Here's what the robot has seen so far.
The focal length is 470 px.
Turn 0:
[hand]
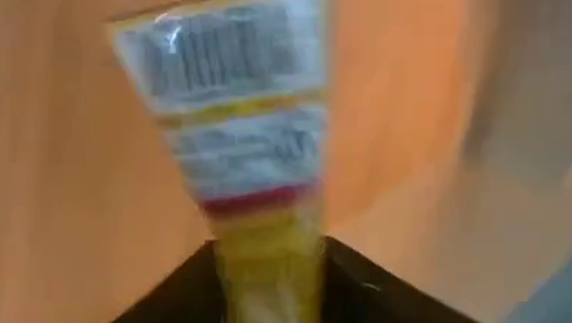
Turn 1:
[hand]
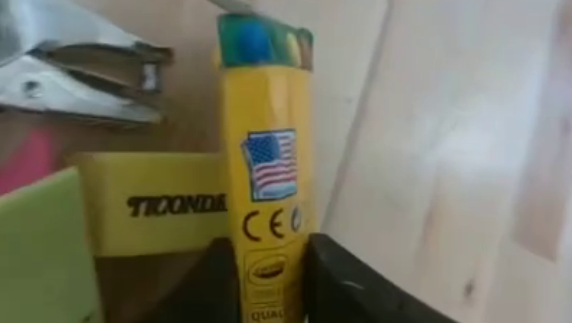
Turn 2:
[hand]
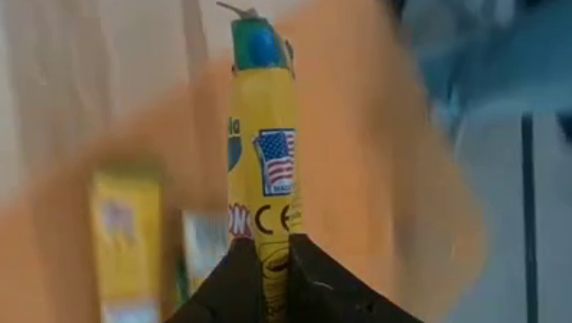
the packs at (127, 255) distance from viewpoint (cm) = 21.5
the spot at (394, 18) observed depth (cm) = 33.6
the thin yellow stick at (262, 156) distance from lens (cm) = 9.4
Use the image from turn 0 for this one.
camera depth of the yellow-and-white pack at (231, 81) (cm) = 7.8
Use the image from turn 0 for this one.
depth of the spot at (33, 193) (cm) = 12.1
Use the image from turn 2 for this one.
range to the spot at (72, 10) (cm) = 22.0
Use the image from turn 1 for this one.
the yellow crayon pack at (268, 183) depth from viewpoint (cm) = 8.7
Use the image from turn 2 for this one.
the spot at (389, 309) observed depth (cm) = 7.1
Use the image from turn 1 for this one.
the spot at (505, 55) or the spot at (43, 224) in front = spot at (43, 224)
